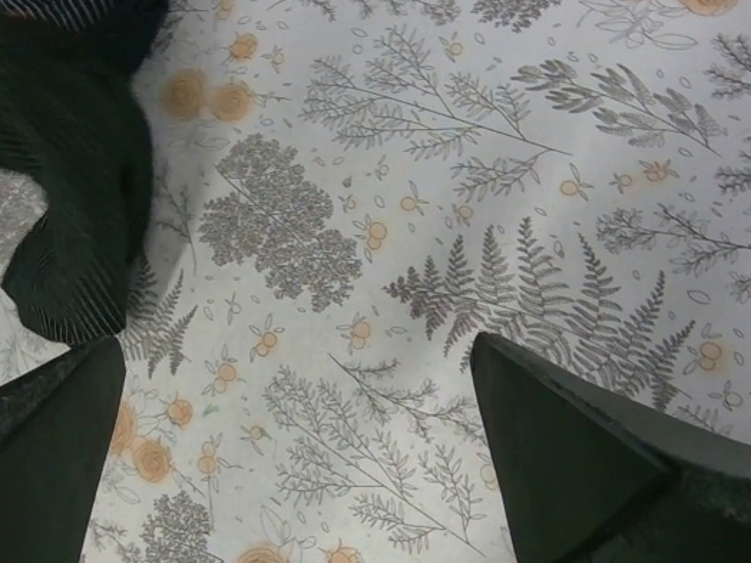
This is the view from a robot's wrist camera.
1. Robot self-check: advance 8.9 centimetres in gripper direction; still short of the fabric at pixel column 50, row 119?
yep
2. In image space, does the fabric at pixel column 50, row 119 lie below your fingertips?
nope
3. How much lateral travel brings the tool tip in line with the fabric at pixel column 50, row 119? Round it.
left: 14 centimetres
